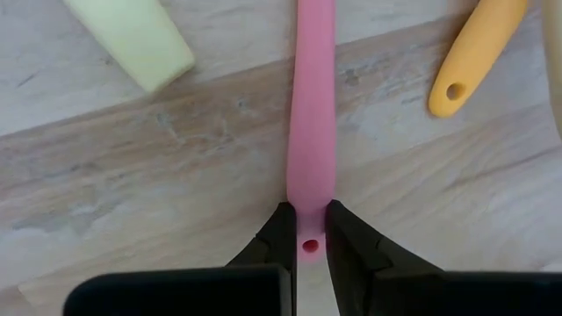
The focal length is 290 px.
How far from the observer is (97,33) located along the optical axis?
6.8cm

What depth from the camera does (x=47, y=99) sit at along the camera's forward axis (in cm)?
7.3

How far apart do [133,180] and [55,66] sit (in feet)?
0.114

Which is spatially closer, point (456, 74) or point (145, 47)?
point (145, 47)

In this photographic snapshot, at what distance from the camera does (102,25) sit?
0.067 meters

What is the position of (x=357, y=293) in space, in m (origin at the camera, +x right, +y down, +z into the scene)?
(0.019, 0.033, 0.071)

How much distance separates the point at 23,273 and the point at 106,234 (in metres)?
0.025

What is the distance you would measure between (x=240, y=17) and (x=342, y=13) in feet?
0.102

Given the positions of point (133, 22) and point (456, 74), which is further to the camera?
point (456, 74)

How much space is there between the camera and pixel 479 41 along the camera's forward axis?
0.308 ft

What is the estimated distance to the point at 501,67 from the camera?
0.109 metres

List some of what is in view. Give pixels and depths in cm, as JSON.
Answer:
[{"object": "pink spatula", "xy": [313, 105], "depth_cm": 8.1}, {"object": "worktop", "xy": [176, 167], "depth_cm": 7.8}]

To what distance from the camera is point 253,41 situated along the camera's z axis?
78 mm

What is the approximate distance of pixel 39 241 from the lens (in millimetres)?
81

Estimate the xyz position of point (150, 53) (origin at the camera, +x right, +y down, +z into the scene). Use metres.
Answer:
(-0.032, -0.026, 0.068)

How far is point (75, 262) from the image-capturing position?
0.084 meters

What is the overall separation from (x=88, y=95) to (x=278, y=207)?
0.064 meters
